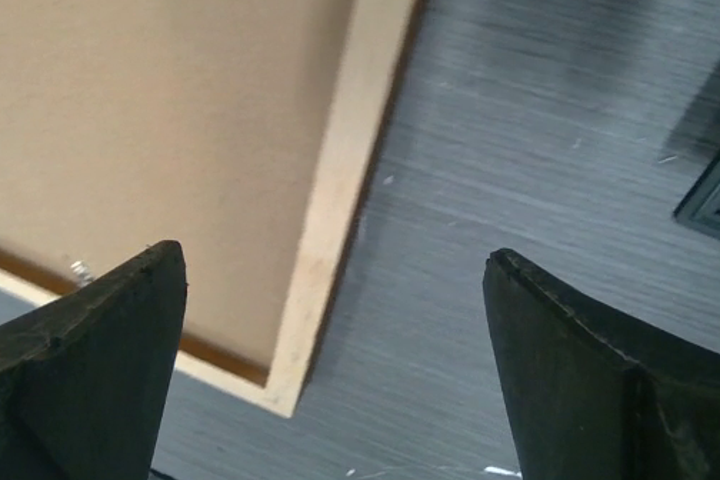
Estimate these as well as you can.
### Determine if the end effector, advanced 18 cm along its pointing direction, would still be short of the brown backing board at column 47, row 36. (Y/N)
N

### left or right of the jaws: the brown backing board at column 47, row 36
left

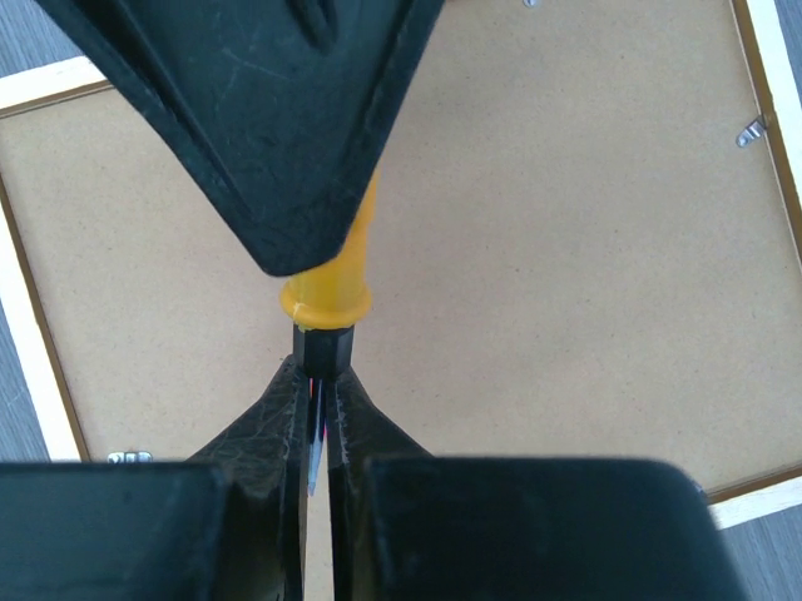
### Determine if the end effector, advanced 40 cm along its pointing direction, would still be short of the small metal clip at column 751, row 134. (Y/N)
N

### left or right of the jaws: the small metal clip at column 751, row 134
right

